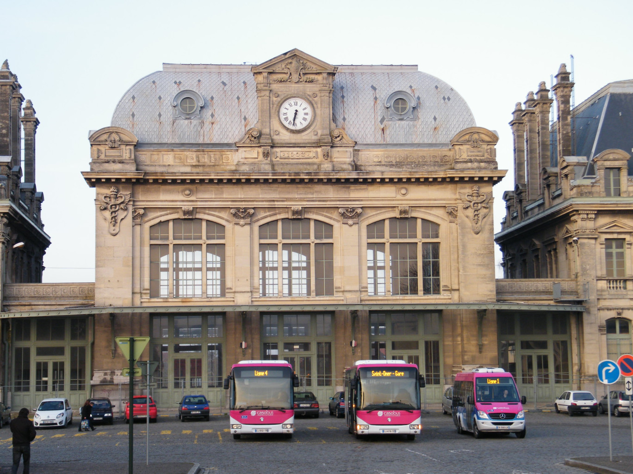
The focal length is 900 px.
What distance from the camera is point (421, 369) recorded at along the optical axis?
49.0 metres

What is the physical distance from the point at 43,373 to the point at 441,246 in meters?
22.7

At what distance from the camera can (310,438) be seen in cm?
3100

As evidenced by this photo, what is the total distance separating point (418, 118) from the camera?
51.8m

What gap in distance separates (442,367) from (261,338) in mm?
9920

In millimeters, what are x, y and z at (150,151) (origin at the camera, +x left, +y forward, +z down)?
(9010, 48688, -4649)

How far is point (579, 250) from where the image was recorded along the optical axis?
5031 cm

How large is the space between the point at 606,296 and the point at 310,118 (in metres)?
19.3

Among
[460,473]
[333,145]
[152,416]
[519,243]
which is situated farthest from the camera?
[519,243]

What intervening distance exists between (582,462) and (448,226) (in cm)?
2843

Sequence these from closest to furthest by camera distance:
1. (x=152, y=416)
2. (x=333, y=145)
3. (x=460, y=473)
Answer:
(x=460, y=473) → (x=152, y=416) → (x=333, y=145)

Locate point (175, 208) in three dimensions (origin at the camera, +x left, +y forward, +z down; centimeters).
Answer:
(761, 4853, -154)

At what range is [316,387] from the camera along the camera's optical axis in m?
48.5

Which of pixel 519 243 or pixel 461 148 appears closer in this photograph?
pixel 461 148

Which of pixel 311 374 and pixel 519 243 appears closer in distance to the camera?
pixel 311 374

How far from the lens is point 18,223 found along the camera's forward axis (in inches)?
2056

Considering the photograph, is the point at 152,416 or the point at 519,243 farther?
the point at 519,243

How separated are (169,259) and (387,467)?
1120 inches

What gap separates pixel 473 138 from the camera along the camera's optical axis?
1945 inches

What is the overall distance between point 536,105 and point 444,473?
1732 inches

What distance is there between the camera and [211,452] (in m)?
26.8

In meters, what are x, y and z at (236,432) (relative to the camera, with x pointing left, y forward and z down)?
(2.73, 30.58, 6.65)

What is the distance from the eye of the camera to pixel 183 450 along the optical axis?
27672 millimetres
